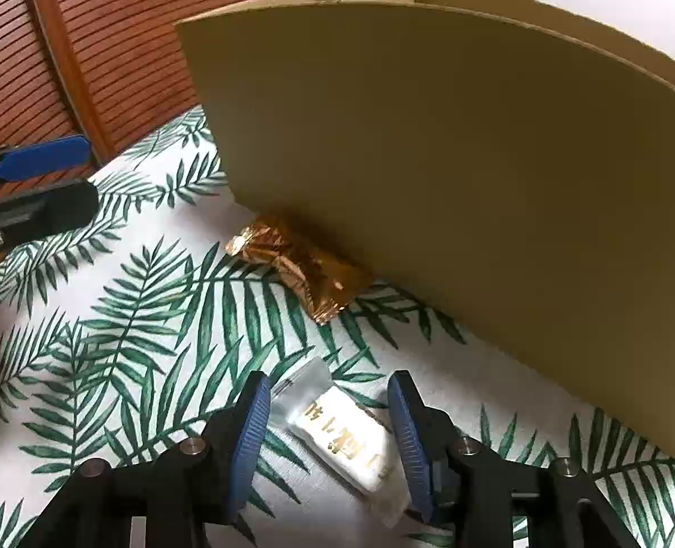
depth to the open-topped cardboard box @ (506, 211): 3.6in.
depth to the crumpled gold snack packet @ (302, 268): 6.4in.
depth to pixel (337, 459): 4.2in.
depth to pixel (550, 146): 2.7in.
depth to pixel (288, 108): 4.9in.
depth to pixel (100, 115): 21.1in.
